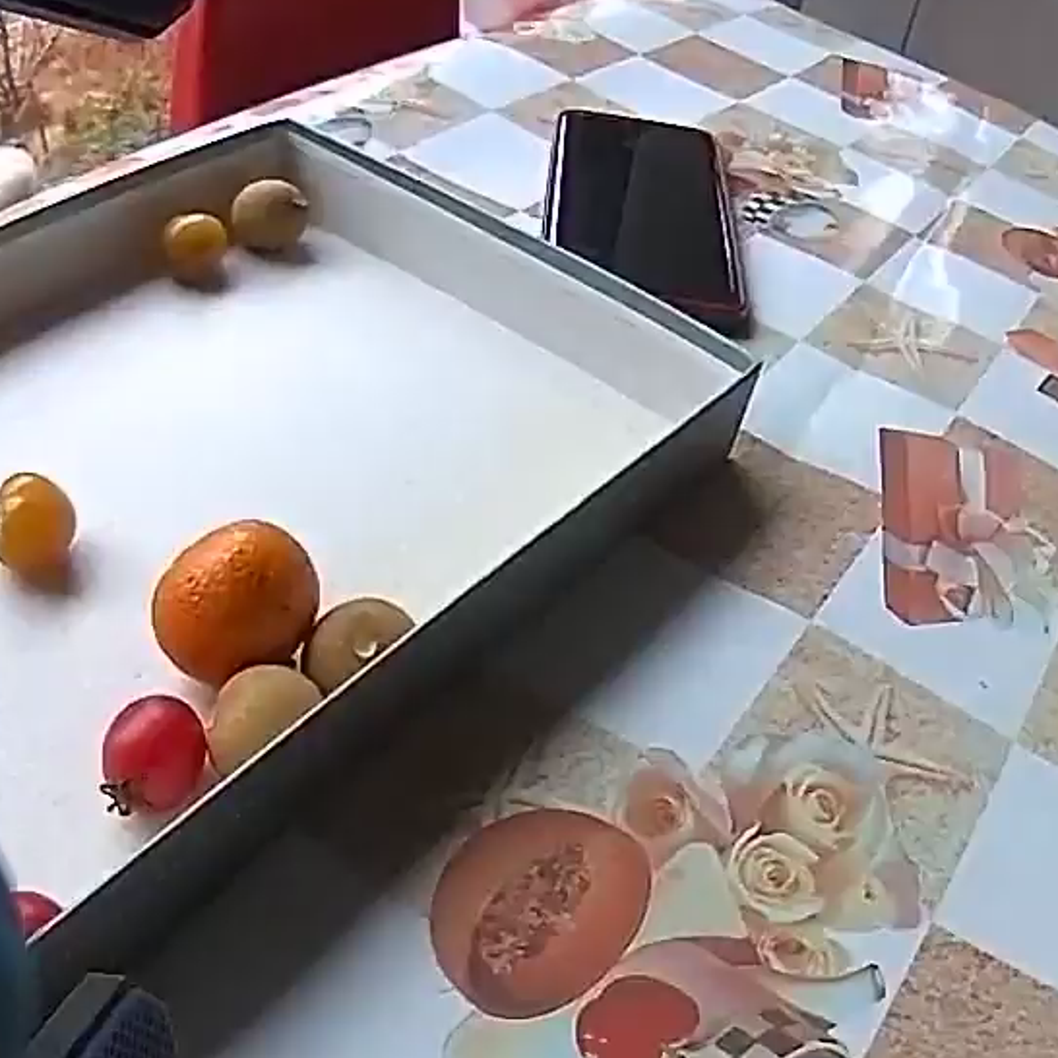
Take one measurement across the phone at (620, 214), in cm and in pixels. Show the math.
Real span ≈ 7.6 cm
Opposite edges: (545, 201), (736, 235)
Span in pixels = √((736 - 545)² + (235 - 201)²) = 194 px
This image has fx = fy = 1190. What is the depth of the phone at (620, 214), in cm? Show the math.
Depth = focal length · real span / span in pixels = 1190 · 7.6 / 194 = 46.6 cm
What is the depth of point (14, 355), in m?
0.320
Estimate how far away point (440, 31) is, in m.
1.081
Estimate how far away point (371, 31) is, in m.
1.013
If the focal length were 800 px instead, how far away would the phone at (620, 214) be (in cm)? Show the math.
Depth = focal length · real span / span in pixels = 800 · 7.6 / 194 = 31.3 cm
